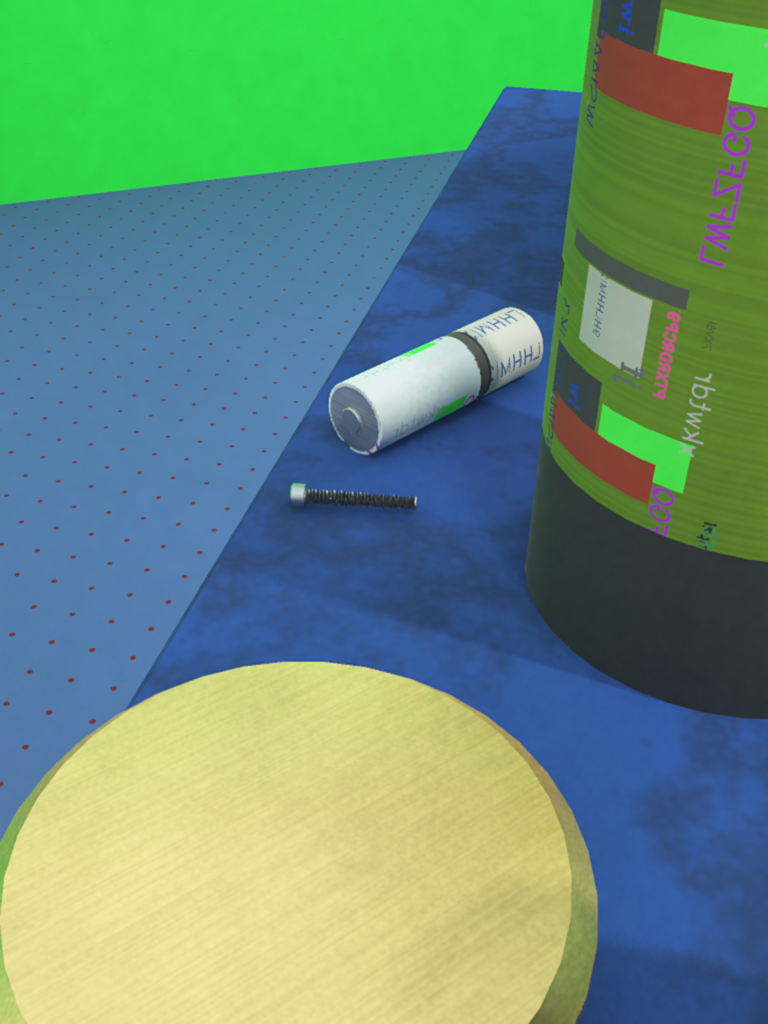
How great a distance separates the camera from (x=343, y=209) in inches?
101.99

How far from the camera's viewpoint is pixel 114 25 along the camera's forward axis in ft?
8.08

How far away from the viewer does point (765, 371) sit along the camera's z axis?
0.18 m

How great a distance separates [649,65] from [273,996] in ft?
0.47

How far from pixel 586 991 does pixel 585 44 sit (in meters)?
3.18

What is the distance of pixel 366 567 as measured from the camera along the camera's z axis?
0.26 meters

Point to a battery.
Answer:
[434,380]

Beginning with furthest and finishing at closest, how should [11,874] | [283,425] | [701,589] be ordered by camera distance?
[283,425], [701,589], [11,874]

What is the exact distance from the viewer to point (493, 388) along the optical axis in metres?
0.32

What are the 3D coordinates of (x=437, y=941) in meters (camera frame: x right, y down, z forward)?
(0.007, 0.055, 0.138)

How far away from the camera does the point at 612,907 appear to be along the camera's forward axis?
0.598 ft

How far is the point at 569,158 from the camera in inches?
20.27

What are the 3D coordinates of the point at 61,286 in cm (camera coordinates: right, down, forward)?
(-66.0, -46.2, 219.7)

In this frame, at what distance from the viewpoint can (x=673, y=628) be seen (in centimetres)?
21.1

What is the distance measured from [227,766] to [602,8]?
136 mm

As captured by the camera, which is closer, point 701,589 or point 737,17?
point 737,17

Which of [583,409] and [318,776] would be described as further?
[583,409]

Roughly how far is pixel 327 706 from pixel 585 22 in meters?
3.13
